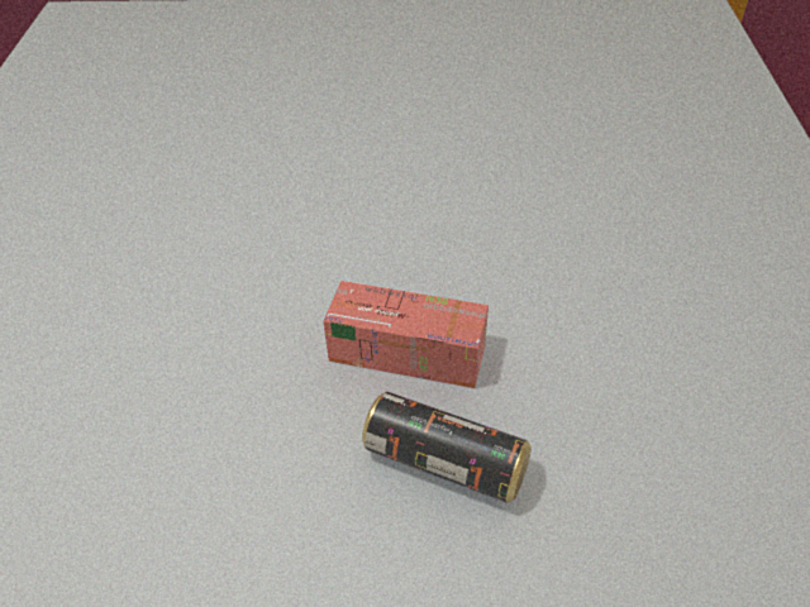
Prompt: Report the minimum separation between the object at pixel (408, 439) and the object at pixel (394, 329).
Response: About 5cm

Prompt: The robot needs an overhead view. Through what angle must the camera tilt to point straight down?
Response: About 44°

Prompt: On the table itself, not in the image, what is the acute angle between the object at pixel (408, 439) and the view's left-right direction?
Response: About 24°

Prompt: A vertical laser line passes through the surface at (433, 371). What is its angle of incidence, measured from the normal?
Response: About 90°

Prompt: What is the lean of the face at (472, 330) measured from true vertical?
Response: About 90°

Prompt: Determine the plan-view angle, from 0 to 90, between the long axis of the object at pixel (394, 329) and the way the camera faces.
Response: About 75°

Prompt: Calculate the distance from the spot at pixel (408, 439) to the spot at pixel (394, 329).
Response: About 11cm

